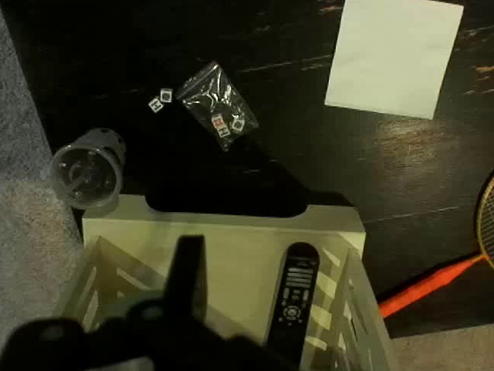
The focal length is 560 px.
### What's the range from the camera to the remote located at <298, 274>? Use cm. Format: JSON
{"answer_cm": 82.2}

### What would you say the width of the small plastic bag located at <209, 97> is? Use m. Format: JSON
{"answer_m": 0.073}

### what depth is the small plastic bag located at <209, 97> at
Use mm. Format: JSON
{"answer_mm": 825}

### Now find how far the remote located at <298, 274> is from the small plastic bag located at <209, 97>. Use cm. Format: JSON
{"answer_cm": 29.0}

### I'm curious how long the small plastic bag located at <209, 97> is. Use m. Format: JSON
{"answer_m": 0.111}

